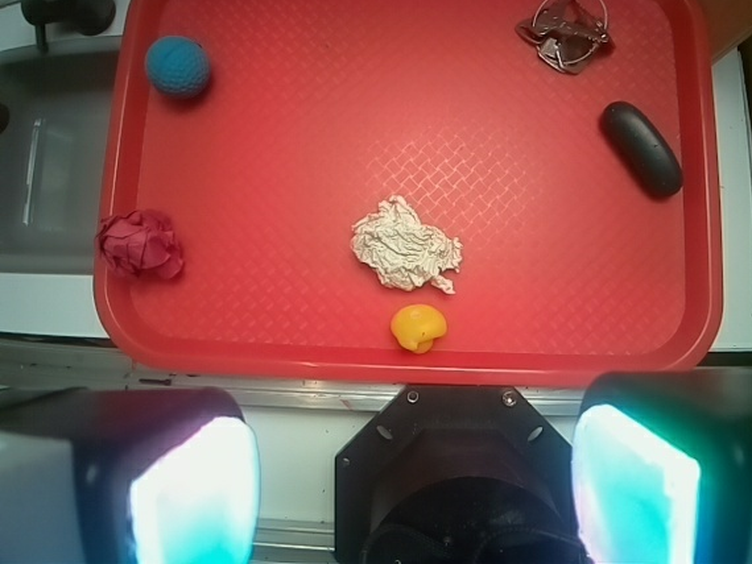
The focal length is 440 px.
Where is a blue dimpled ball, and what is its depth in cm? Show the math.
Pixel: (178, 65)
Edge pixels: (147, 67), (210, 67)
Apparent span = 210 - 147 = 63 px
Physical span ≈ 4.1 cm
Depth = focal length * physical span / apparent span = 440 * 4.1 / 63 = 28.6 cm
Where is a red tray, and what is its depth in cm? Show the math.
Pixel: (397, 366)
Edge pixels: (109, 150), (716, 175)
Apparent span = sqrt((716 - 109)^2 + (175 - 150)^2) = 608 px
Physical span ≈ 41.6 cm
Depth = focal length * physical span / apparent span = 440 * 41.6 / 608 = 30.1 cm
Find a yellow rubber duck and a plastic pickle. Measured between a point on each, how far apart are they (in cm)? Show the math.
Yellow rubber duck: pixel (418, 327), depth ≈ 26.1 cm
Plastic pickle: pixel (640, 148), depth ≈ 27.3 cm
Offset in the image plane ≈ 18.2 cm
Depth offset = 27.3 - 26.1 = 1.2 cm
Distance = sqrt(offset in the image plane^2 + depth offset^2) = sqrt(18.2^2 + 1.2^2) = 18.2 cm
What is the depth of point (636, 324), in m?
0.28
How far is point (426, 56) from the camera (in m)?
0.30
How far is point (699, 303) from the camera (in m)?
0.27
